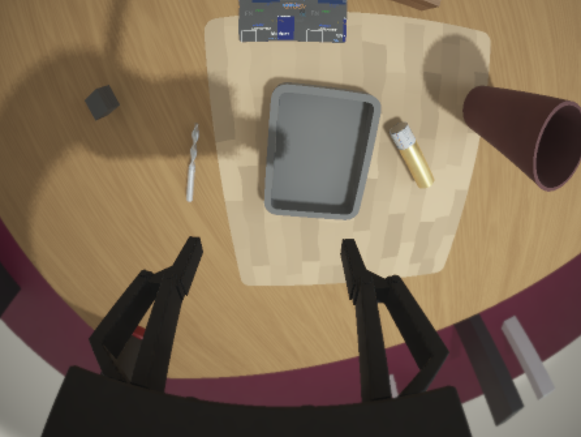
From the fingertips, how far forward (along the gripper axis) is the tray at (319,150) (m)? Answer in a sentence.
The forward distance from the fingertips along the gripper's pointing direction to the tray at (319,150) is 0.101 m.
Depth reading at the drill bit at (192,165) (m)? Answer in a sentence.
The drill bit at (192,165) sits 0.242 m from the camera.
how far do my fingers have to go to hit the cup at (523,131), each way
[m] Answer in a sentence.
Your fingertips get to the cup at (523,131) if you move the hand 0.166 m right, 0.074 m up and 0.011 m forward.
